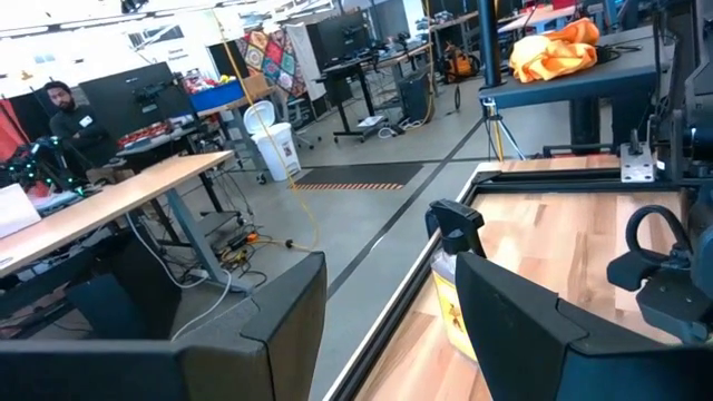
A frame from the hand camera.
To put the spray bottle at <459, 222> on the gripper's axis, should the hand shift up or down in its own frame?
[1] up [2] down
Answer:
[2] down
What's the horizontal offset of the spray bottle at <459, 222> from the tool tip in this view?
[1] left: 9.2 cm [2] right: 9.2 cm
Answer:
[2] right: 9.2 cm
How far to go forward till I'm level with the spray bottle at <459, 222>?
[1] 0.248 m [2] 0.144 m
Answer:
[1] 0.248 m
